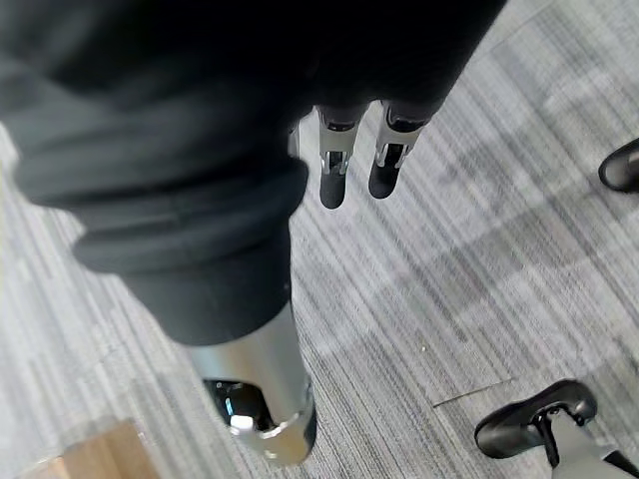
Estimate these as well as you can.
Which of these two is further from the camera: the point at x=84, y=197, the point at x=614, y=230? the point at x=614, y=230
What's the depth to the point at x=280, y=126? 2.5 inches
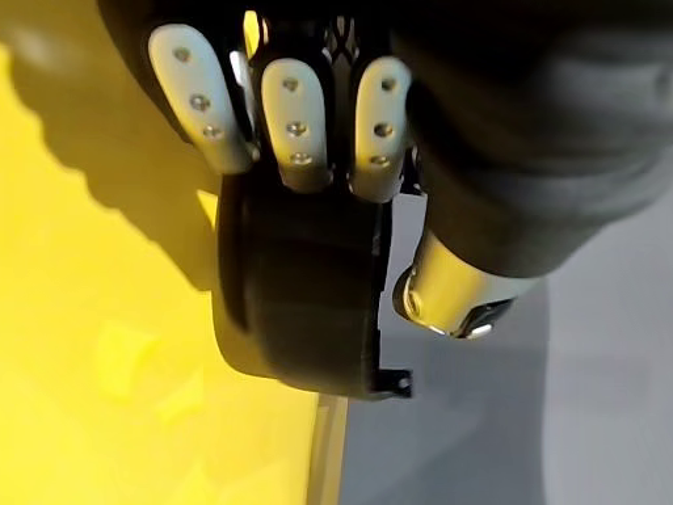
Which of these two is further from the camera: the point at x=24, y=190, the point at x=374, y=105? the point at x=24, y=190
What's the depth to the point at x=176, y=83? 3.7 inches
